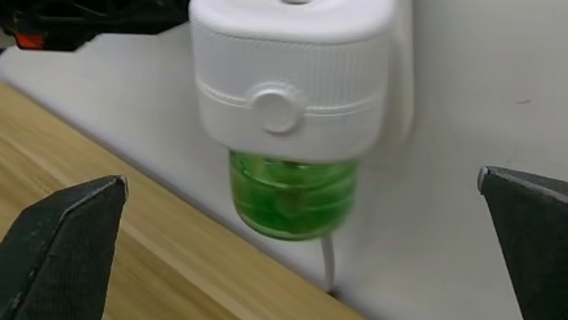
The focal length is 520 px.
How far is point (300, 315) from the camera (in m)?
0.364
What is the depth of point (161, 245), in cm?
42.0
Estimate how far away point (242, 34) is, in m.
0.131
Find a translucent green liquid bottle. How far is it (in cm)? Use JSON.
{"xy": [297, 194], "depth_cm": 16.0}
